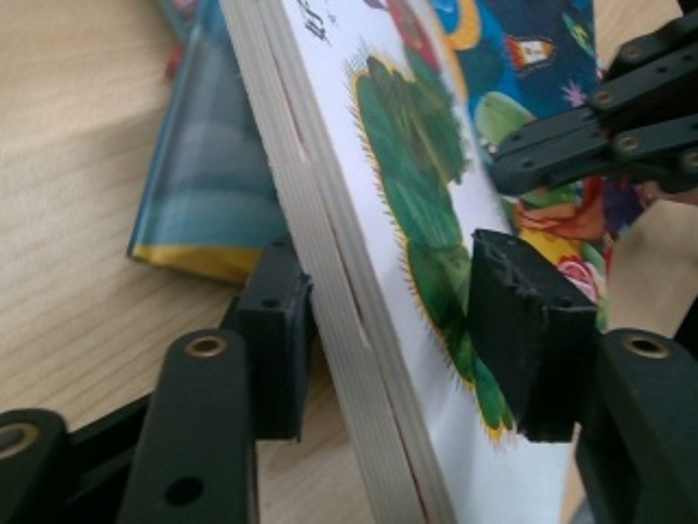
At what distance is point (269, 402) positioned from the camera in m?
0.081

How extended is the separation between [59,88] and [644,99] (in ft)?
0.690

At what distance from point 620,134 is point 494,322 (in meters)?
0.122

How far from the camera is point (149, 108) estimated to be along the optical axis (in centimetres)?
16.5

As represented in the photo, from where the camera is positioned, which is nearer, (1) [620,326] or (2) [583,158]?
(2) [583,158]

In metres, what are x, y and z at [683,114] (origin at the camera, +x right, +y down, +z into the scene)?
(0.132, -0.058, 0.186)

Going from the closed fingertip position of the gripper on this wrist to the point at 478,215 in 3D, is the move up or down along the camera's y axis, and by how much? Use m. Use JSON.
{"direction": "up", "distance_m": 0.019}

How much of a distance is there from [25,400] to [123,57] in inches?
4.54

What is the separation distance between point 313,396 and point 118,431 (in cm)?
11.2

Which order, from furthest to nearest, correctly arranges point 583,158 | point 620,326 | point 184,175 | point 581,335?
point 620,326 → point 583,158 → point 184,175 → point 581,335

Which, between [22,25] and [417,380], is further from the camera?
[22,25]

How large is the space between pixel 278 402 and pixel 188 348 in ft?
0.062

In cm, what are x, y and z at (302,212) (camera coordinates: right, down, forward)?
(-0.9, -1.0, 9.5)

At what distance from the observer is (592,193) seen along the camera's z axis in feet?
0.822

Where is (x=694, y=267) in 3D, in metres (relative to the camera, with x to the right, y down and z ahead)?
(0.262, 0.004, 0.357)

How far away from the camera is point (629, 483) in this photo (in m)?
0.066

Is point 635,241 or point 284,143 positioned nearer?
point 284,143

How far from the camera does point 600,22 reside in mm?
353

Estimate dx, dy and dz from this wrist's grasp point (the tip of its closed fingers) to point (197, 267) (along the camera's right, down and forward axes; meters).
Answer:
(-0.053, 0.000, 0.023)

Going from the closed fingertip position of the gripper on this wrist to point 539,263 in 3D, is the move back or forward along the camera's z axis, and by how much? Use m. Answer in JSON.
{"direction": "back", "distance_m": 0.021}

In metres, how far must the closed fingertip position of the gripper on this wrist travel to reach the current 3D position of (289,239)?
0.025

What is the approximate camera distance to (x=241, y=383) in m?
0.065

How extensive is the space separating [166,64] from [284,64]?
99 millimetres

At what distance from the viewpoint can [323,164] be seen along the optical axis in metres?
0.093

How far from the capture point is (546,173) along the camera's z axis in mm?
182

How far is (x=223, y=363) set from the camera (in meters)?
0.069

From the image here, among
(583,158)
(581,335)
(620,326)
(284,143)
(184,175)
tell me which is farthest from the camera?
(620,326)
